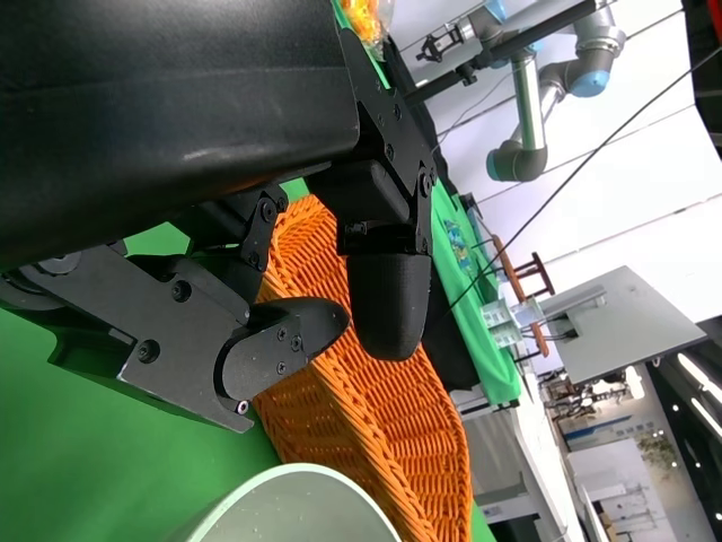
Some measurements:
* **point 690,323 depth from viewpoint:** 1192 mm
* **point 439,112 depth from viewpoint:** 1827 mm
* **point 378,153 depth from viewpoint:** 126 mm
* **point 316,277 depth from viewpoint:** 433 mm
